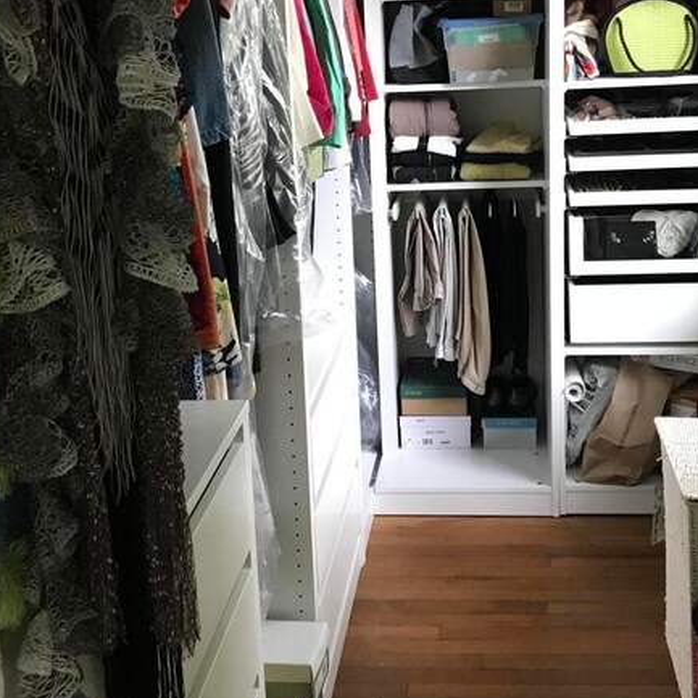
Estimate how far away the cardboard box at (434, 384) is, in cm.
349.6
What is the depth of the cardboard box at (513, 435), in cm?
349.8
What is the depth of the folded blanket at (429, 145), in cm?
324.0
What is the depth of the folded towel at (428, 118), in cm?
327.3
